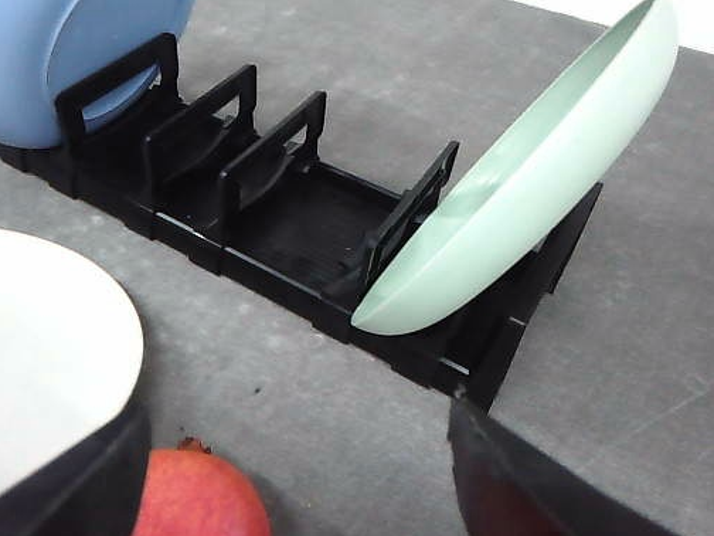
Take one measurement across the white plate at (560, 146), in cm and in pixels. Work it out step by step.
Real size ≈ 16.0 cm
Edge pixels: (384, 334), (674, 25)
Apparent size = √((674 − 384)² + (334 − 25)²) = 424 px
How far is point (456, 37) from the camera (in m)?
0.608
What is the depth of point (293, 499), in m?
0.300
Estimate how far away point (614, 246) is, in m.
0.421
